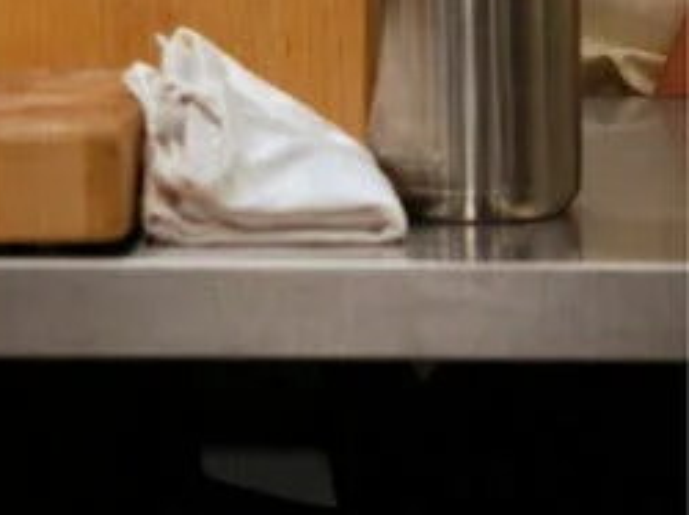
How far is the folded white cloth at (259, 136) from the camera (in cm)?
331.9
